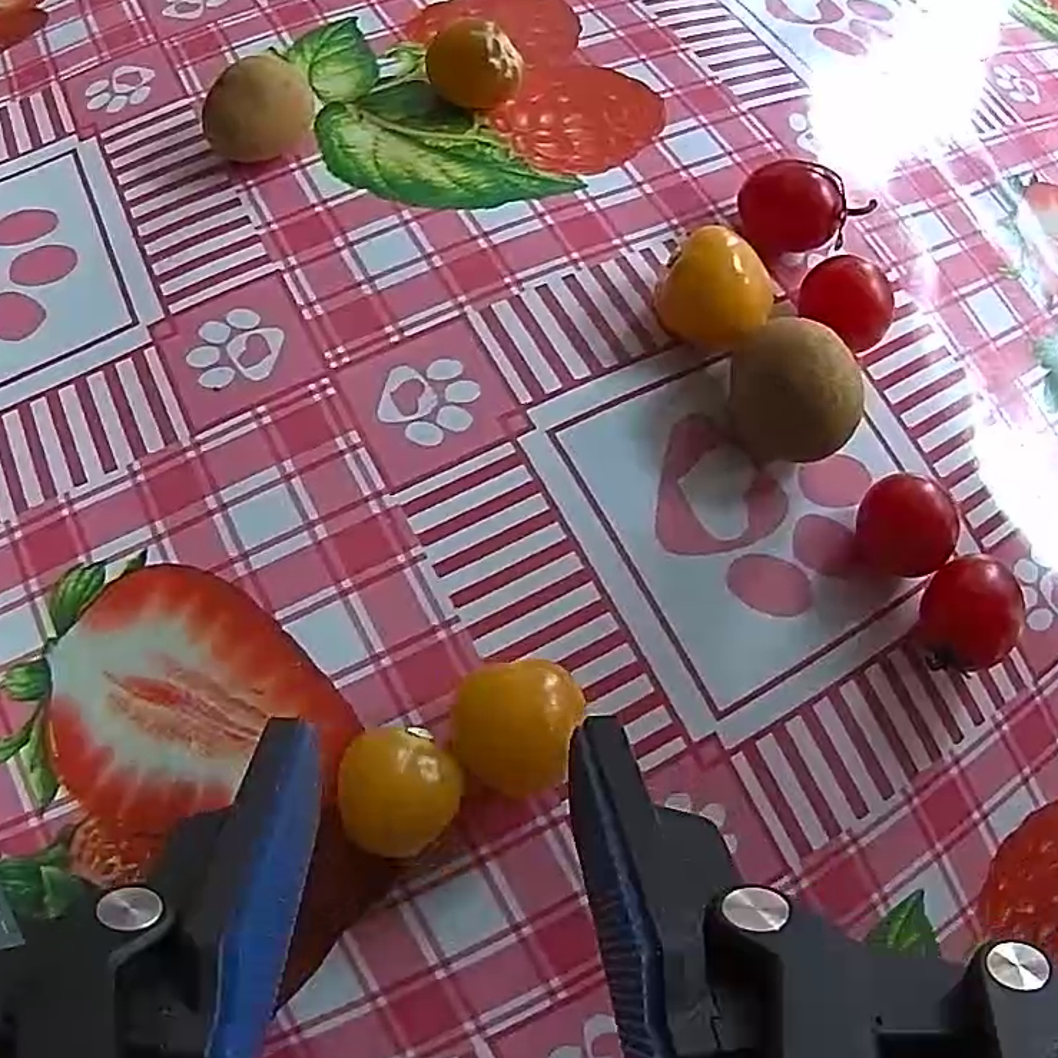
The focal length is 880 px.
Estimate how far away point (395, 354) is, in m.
0.171
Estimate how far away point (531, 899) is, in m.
0.135
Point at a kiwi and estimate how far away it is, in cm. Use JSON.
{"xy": [796, 385], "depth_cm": 14.8}
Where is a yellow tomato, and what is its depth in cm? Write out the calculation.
Position in the image: (518, 715)
Edges: (494, 789), (534, 659)
Size in pixels = sqrt((534 - 494)**2 + (789 - 659)**2) = 136 px
True size ~ 2.1 cm
Depth = focal length * true size / size in pixels = 880 * 2.1 / 136 = 13.6 cm
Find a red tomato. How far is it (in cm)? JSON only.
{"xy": [908, 521], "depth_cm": 14.6}
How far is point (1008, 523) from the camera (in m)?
0.161
